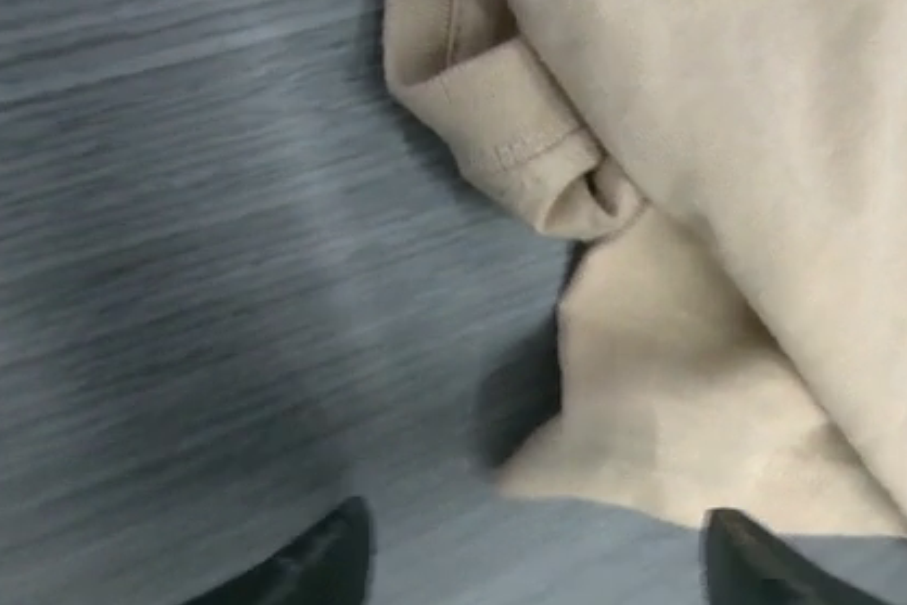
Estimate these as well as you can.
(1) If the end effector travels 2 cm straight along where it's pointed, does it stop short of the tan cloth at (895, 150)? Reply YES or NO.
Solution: YES
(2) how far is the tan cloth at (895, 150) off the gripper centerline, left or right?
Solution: 6.6 cm right
